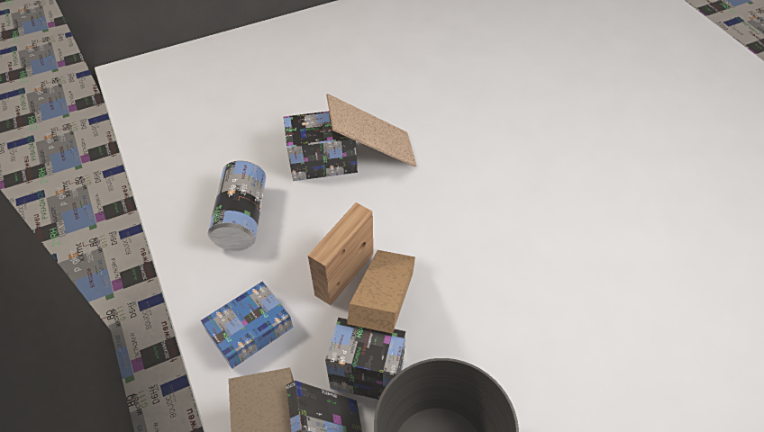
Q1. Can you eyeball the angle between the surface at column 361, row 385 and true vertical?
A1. 0°

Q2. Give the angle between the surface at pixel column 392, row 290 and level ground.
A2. 34°

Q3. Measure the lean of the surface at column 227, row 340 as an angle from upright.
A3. 90°

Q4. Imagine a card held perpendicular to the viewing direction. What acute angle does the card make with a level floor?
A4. 37°

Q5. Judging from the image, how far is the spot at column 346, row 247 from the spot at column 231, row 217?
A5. 7 inches

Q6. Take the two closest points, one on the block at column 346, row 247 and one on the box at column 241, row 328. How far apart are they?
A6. 2 inches

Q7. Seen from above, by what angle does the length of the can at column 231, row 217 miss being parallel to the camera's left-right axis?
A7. 89°

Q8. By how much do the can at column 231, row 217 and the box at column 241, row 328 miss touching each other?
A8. 3 inches

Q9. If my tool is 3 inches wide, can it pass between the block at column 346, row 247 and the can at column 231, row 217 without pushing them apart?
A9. Yes

